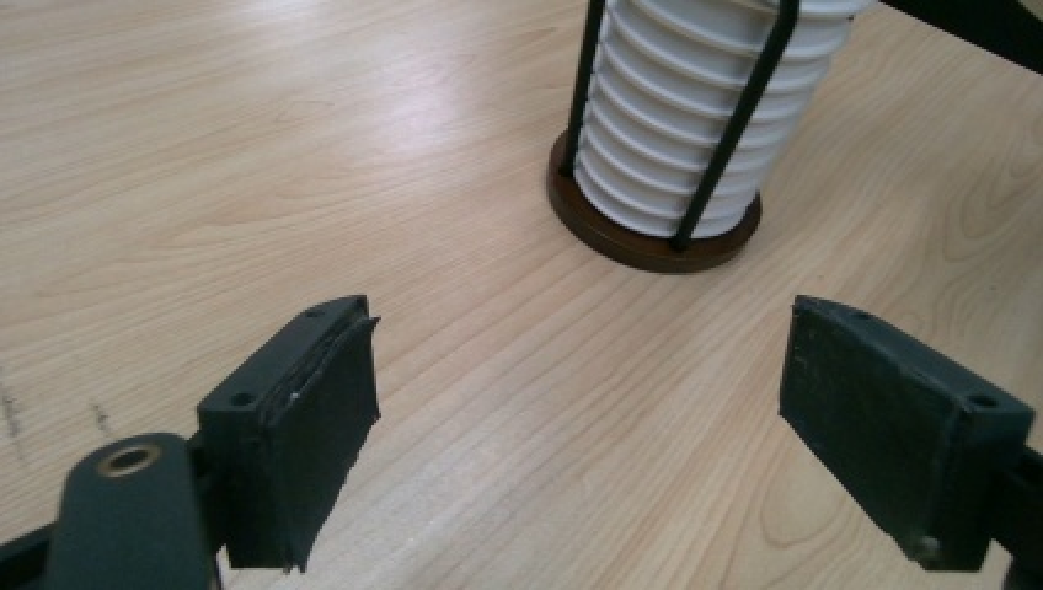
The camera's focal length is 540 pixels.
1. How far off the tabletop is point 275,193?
approx. 0 cm
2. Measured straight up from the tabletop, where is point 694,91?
approx. 8 cm
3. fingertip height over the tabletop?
approx. 8 cm
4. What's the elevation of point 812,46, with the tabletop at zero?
approx. 10 cm
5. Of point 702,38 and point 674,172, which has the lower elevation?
point 674,172
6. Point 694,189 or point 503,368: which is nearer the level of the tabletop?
point 503,368
